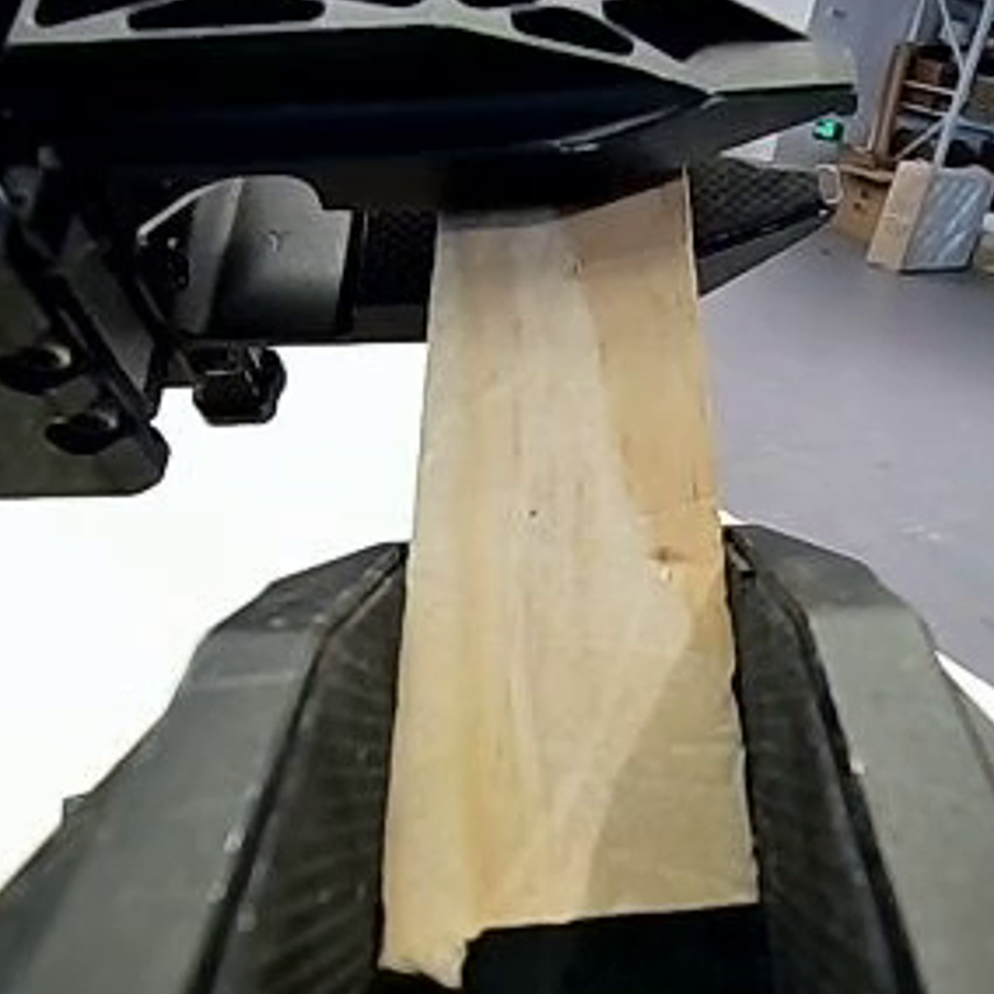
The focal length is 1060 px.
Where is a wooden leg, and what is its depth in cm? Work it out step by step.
Position in the image: (568, 754)
Endpoints: (410, 597), (721, 570)
Size in the image = sqrt((721 - 410)^2 + (597 - 570)^2) = 312 px
Real size ≈ 2.7 cm
Distance = focal length * real size / size in the image = 1060 * 2.7 / 312 = 9.2 cm
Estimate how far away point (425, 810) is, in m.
0.08
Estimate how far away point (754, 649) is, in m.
0.08
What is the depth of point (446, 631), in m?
0.09
